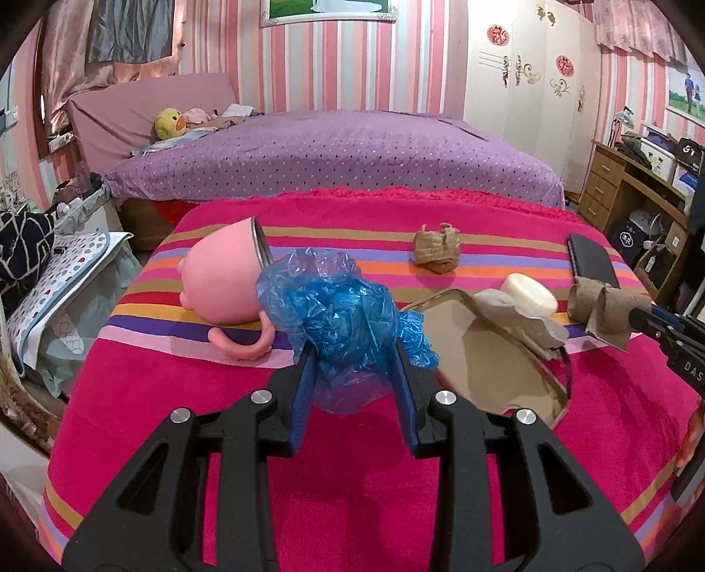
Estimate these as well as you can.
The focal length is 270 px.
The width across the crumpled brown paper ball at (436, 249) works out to 45 mm.
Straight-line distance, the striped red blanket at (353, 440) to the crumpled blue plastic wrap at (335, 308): 87 mm.
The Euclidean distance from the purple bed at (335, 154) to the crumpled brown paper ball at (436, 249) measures 717 mm.
